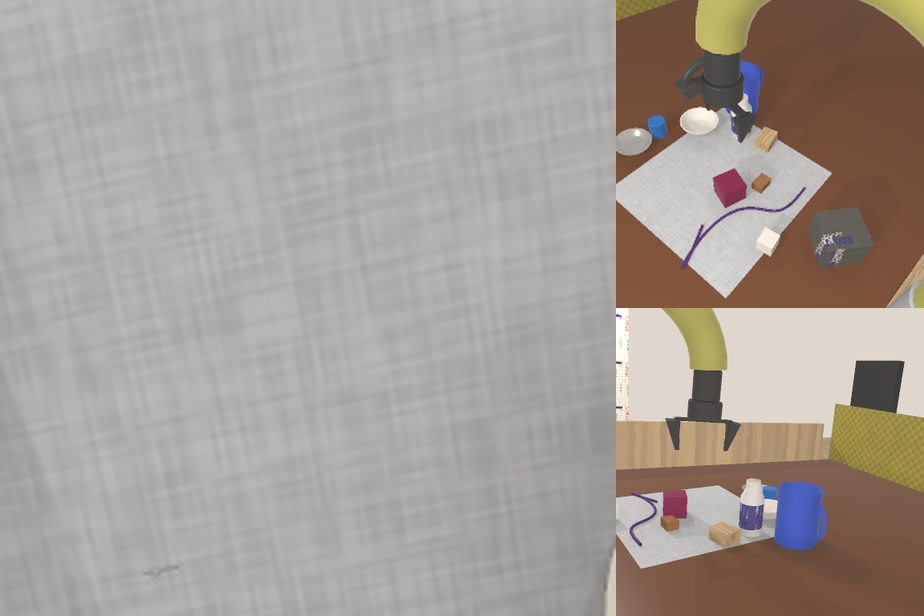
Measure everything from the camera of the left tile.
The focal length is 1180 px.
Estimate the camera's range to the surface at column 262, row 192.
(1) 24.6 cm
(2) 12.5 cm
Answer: 1
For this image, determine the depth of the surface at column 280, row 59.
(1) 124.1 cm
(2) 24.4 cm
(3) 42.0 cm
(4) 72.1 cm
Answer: 2
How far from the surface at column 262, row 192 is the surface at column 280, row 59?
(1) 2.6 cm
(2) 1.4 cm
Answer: 1
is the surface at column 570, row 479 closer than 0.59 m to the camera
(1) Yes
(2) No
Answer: 1
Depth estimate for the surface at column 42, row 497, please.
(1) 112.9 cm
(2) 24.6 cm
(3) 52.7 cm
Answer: 2
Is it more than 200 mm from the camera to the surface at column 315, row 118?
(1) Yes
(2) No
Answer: 1
